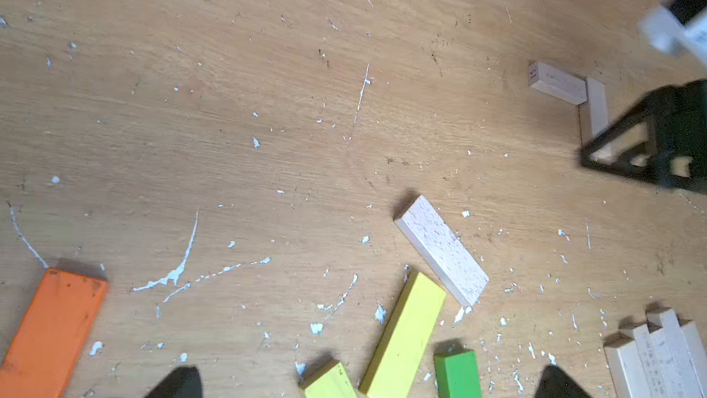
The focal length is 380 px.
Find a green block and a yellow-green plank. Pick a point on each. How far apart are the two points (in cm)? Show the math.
Green block: pixel (457, 370), depth ≈ 28.7 cm
Yellow-green plank: pixel (393, 365), depth ≈ 26.9 cm
Offset in the image plane ≈ 5.1 cm
Depth offset = 28.7 − 26.9 = 1.8 cm
Total distance = √(offset in the image plane² + depth offset²) = √(5.1² + 1.8²) = 5.4 cm
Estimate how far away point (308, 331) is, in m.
0.26
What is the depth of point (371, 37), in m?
0.35
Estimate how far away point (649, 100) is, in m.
0.27
